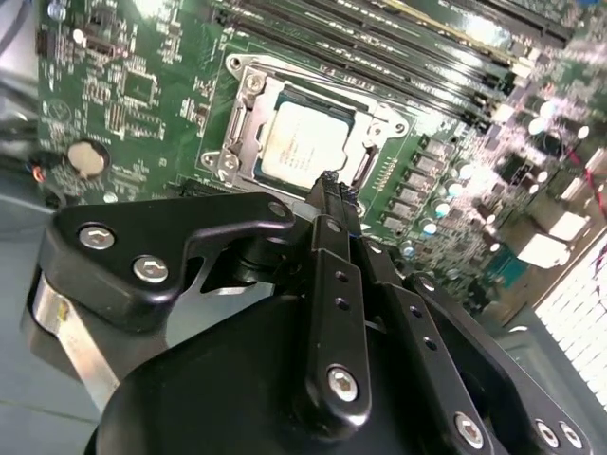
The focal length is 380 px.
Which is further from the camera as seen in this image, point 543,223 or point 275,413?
point 543,223

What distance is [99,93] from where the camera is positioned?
7.87 inches

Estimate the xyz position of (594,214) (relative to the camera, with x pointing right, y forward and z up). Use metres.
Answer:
(0.161, 0.205, 0.006)

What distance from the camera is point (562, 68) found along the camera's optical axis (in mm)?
190

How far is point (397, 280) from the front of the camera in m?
0.11

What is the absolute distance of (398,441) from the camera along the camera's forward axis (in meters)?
0.07

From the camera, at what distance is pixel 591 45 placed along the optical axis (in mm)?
184

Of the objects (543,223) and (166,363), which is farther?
(543,223)

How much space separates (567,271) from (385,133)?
130 millimetres

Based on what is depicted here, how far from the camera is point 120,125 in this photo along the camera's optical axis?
20.9 cm

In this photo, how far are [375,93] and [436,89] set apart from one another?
0.104 ft

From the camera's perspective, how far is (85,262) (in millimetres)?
67

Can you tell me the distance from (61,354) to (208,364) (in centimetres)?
3.9

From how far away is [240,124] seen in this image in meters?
0.20

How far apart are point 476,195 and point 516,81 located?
0.07 m

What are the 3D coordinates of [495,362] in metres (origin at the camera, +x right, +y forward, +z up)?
(0.048, 0.092, -0.034)

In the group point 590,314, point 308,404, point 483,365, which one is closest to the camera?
point 308,404
